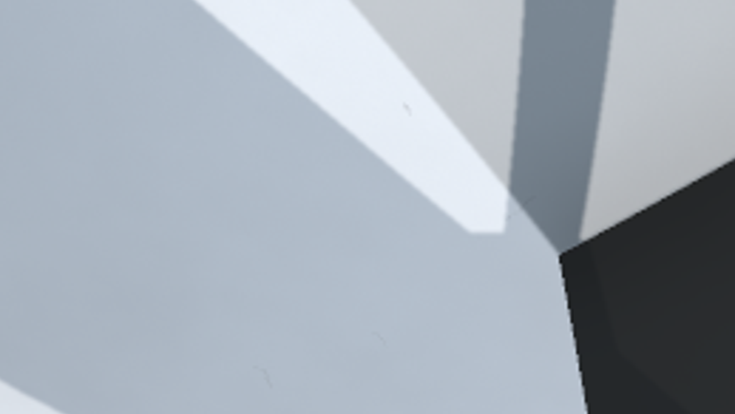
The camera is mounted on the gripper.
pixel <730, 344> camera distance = 13.3 cm
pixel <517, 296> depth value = 19.6 cm
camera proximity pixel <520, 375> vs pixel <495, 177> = Pixel <495, 177>
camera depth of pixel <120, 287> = 20.2 cm
